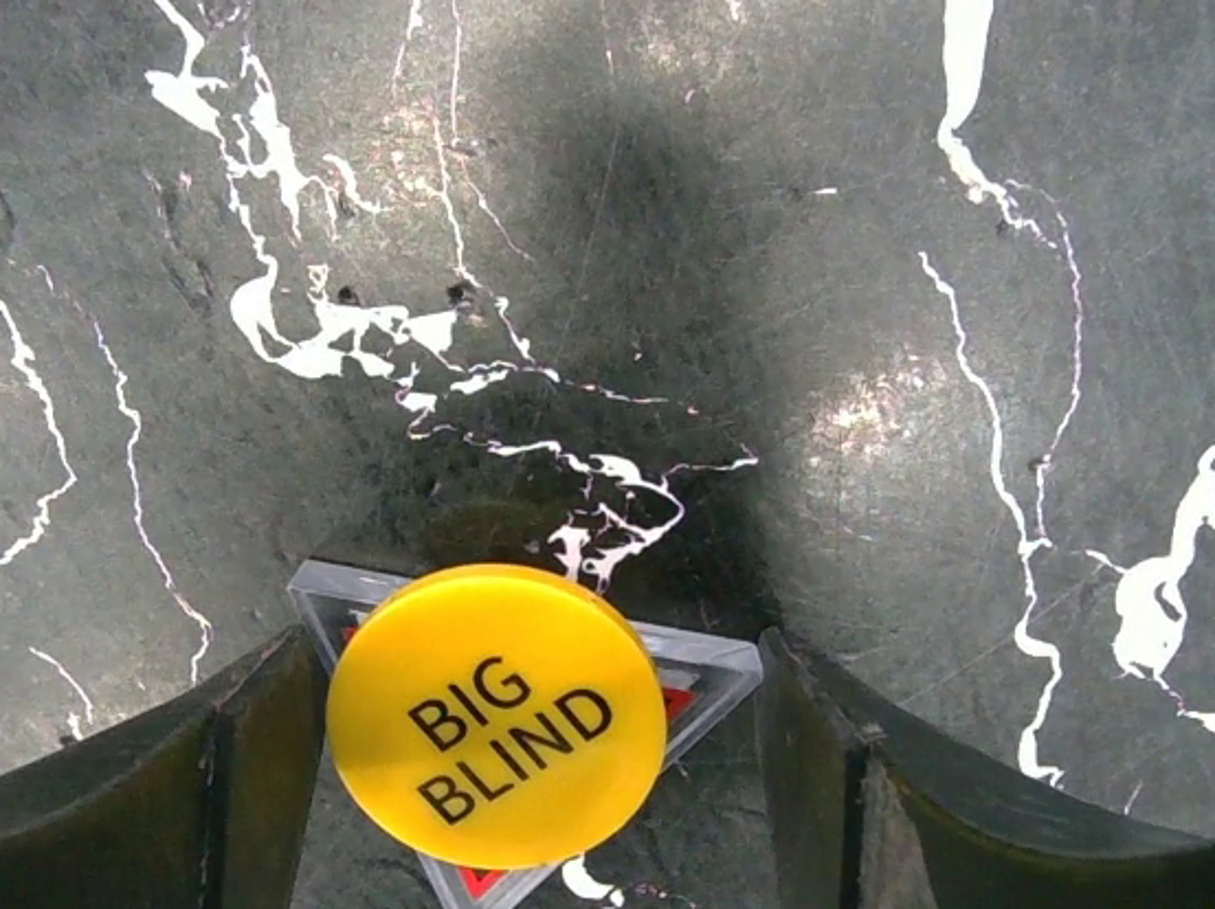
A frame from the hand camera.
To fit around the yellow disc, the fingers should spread 0.048 m.
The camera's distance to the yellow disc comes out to 0.133 m.
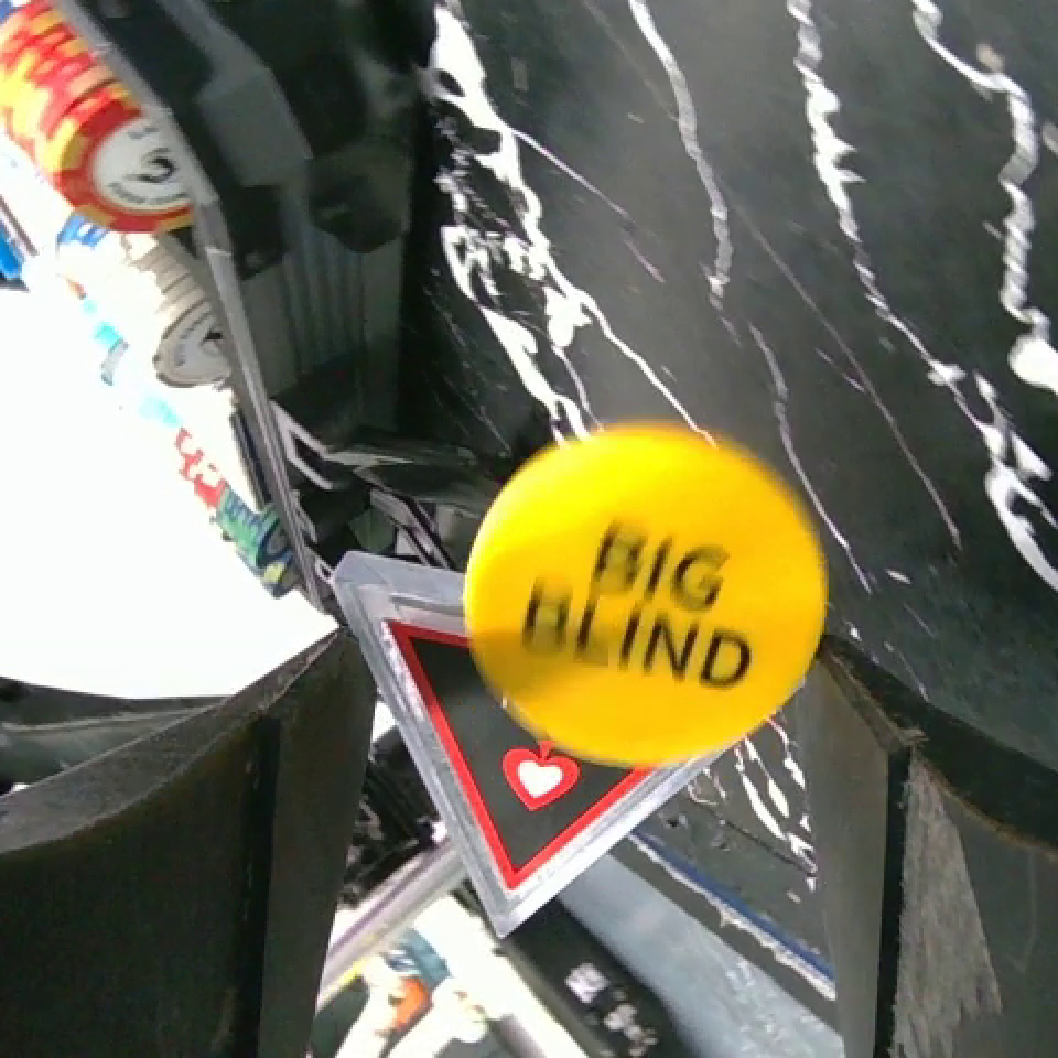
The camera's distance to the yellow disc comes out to 0.122 m.
